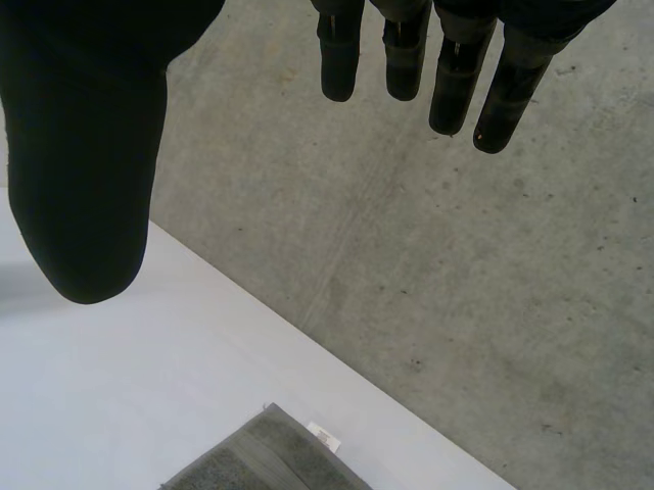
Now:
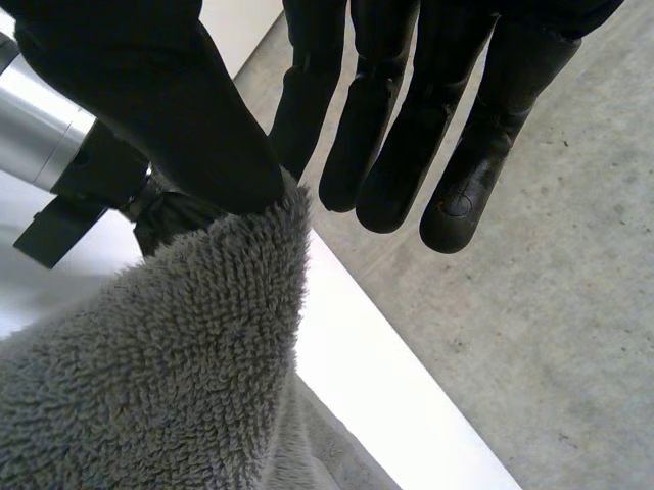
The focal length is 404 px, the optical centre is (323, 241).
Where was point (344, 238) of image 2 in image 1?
[275, 288]
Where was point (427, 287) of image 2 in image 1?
[369, 314]
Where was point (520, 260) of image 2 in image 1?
[446, 260]
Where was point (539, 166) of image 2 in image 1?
[433, 164]
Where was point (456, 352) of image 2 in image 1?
[417, 372]
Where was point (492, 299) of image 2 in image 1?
[433, 307]
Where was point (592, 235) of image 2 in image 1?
[503, 215]
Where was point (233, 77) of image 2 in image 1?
hidden
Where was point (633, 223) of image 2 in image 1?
[534, 192]
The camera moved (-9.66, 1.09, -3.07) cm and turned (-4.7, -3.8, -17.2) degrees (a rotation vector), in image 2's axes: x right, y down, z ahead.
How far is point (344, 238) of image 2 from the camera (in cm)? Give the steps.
In image 1: (275, 288)
Lens distortion: small
Corrected for the turn = (275, 288) rotated by (4.7, 3.8, 17.2) degrees = (295, 243)
Parallax in x = 295 − 344 = -49 px
Pixels from centre = 295 − 323 = -28 px
Depth = (focal length × move right − pixels from centre × move ahead) ÷ parallax = (404 × (-9.66) − (-28) × (-3.07)) ÷ (-49) = (-3902.64 − 85.96) ÷ (-49) = -3988.6 ÷ (-49) = 81.4 cm
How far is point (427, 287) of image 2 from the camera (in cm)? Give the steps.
In image 1: (369, 314)
Lens distortion: small
Corrected for the turn = (369, 314) rotated by (4.7, 3.8, 17.2) degrees = (377, 295)
Parallax in x = 377 − 427 = -50 px
Pixels from centre = 377 − 323 = 54 px
Depth = (focal length × move right − pixels from centre × move ahead) ÷ parallax = (404 × (-9.66) − 54 × (-3.07)) ÷ (-50) = (-3902.64 − (-165.78)) ÷ (-50) = -3736.86 ÷ (-50) = 74.7 cm
